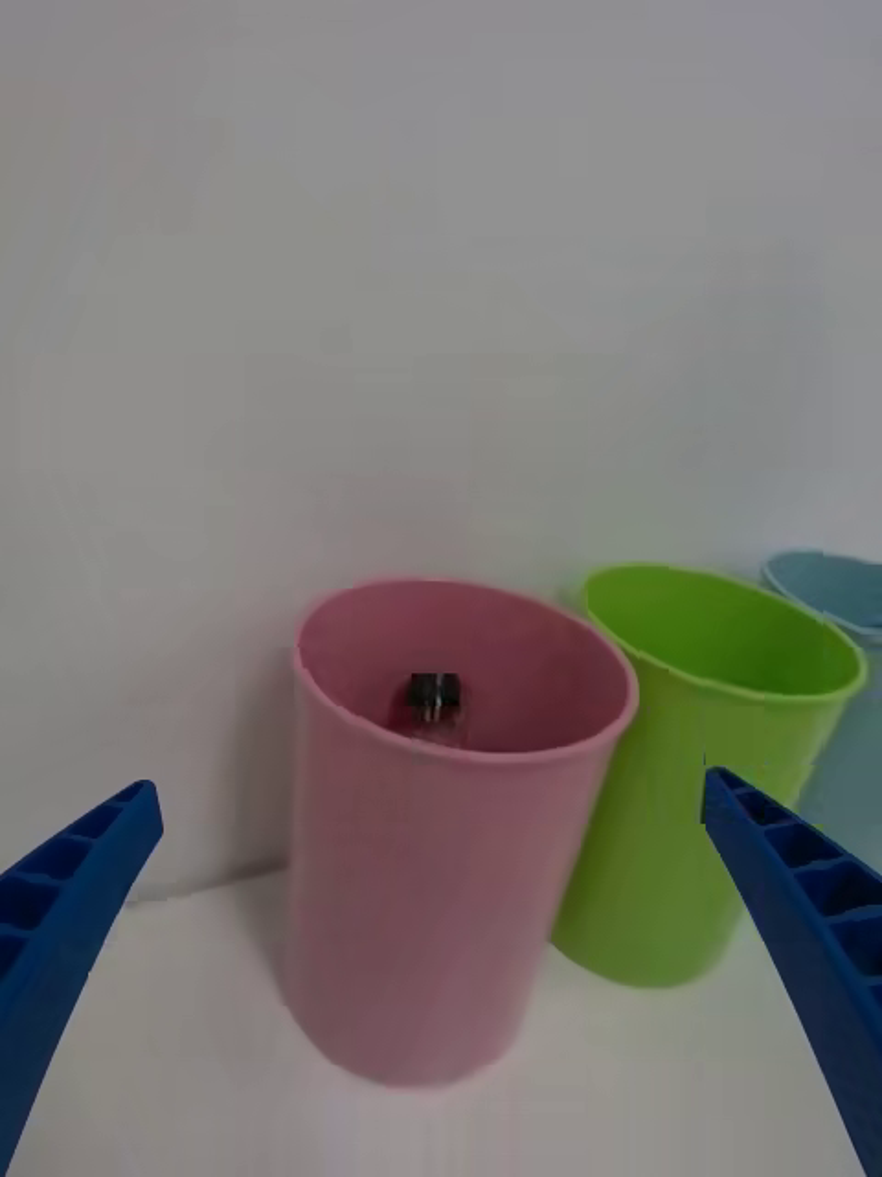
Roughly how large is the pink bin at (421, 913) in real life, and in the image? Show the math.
True size ≈ 26.6 cm
Opposite edges: (327, 1056), (496, 591)
Apparent size = √((496 − 327)² + (1056 − 591)²) = 495 px
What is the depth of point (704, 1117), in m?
0.381
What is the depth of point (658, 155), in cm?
39.8
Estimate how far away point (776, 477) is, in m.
0.531
